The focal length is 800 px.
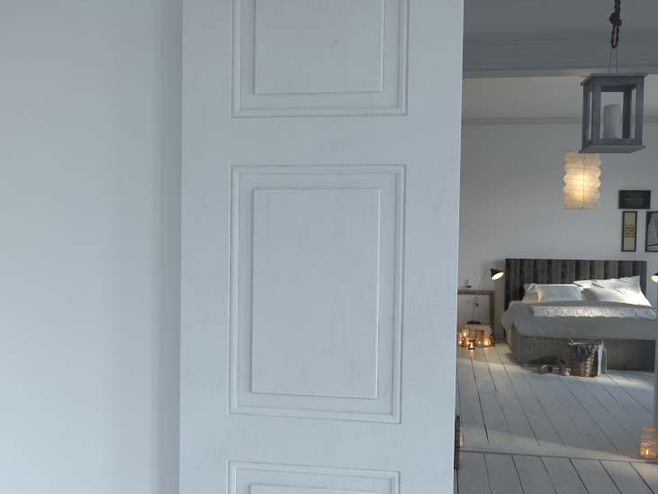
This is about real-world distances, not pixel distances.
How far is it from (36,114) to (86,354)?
0.64 metres

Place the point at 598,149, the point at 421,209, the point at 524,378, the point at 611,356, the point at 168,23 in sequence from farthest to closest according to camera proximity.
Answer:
the point at 611,356 → the point at 524,378 → the point at 598,149 → the point at 168,23 → the point at 421,209

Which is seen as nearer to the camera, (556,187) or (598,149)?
(598,149)

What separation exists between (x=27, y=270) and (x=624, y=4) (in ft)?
13.0

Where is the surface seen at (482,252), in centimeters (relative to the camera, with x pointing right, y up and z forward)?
(197, -8, 1038)

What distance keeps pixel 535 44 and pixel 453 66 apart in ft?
10.5

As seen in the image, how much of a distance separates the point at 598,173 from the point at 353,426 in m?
6.11

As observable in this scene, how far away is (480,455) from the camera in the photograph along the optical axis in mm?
4845

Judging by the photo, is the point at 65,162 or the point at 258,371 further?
the point at 65,162

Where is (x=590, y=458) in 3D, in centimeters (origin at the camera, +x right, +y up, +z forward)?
(157, -127, 482)

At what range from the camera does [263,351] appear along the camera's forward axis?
1.92 meters

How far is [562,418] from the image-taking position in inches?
232

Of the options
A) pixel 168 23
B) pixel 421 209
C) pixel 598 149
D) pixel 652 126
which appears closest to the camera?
pixel 421 209

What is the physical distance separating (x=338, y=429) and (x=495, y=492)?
254cm

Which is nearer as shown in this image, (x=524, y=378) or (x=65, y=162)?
(x=65, y=162)

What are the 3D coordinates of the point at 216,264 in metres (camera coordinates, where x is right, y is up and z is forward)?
(-0.27, -0.04, 1.93)

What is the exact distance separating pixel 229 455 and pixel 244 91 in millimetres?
884

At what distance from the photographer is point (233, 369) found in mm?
1929

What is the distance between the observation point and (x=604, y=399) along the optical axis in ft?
21.7

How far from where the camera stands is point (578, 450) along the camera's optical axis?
16.3 feet

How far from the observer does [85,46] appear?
6.72 ft

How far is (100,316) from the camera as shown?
2053mm

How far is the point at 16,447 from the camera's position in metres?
2.09
